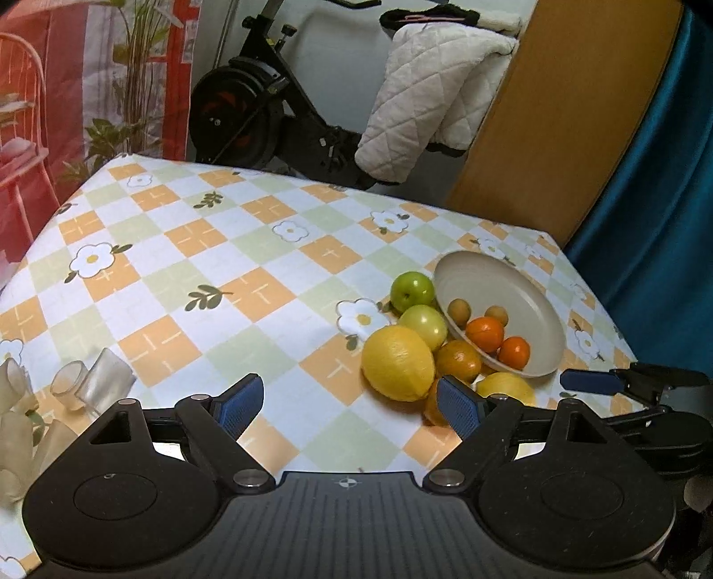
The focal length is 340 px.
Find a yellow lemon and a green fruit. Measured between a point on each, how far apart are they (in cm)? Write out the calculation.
Yellow lemon: pixel (397, 360), depth ≈ 24.6 cm
Green fruit: pixel (412, 288), depth ≈ 32.4 cm
Difference in the image plane ≈ 6.3 cm
Depth difference = 32.4 - 24.6 = 7.8 cm
Straight-line distance = sqrt(difference in the image plane^2 + depth difference^2) = sqrt(6.3^2 + 7.8^2) = 10.0 cm
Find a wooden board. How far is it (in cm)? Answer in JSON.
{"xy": [580, 83], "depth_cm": 44.8}
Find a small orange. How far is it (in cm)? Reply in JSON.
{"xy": [486, 332], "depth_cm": 31.8}
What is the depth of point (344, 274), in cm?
37.0
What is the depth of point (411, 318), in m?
0.297
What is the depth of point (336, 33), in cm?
102.5
